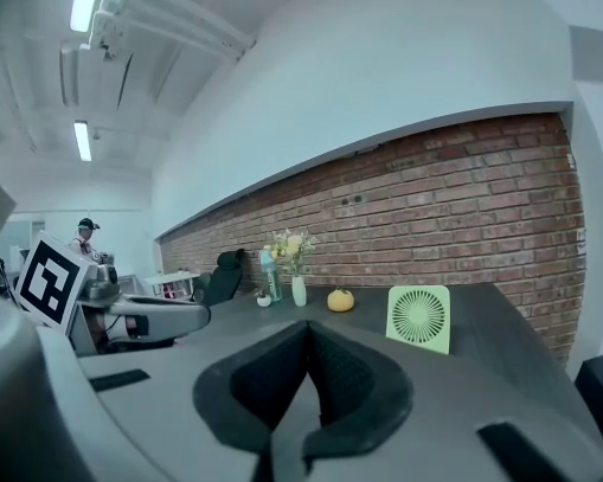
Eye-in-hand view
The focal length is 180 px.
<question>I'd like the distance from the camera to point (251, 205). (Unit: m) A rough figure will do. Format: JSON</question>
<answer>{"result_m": 1.35}</answer>
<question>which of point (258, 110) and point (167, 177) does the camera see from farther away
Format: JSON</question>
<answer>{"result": "point (167, 177)"}</answer>
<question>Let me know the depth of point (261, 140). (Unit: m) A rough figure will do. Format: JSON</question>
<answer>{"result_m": 1.04}</answer>
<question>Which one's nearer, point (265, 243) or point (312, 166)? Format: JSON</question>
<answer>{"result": "point (312, 166)"}</answer>
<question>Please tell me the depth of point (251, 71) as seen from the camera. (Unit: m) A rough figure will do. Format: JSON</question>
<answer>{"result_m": 1.08}</answer>
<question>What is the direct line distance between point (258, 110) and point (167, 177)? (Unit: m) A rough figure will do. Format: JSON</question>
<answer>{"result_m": 2.40}</answer>
